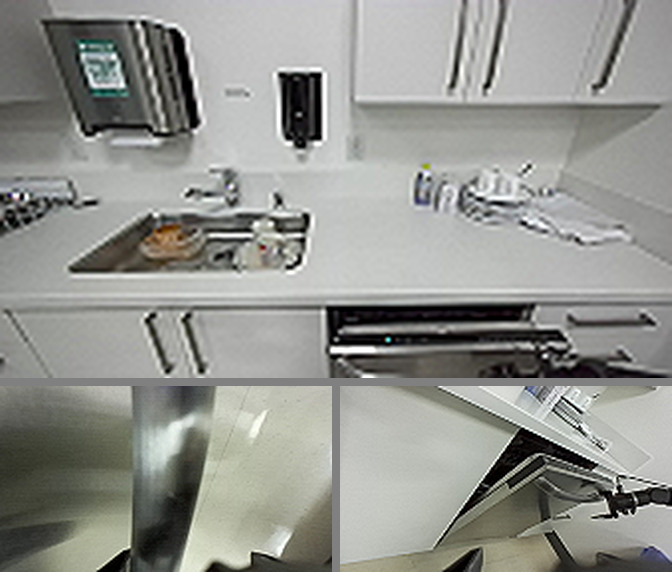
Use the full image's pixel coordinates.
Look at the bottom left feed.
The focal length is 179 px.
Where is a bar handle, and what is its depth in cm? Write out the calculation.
Location: (170, 485)
Opposite edges: (134, 478), (201, 479)
Size in the image = √((201 − 134)² + (479 − 478)²) = 67 px
Physical size ≈ 3.4 cm
Depth = focal length × physical size / size in the image = 179 × 3.4 / 67 = 9.1 cm
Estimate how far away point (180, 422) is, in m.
0.07
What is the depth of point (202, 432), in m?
0.08
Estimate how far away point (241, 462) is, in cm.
74.5
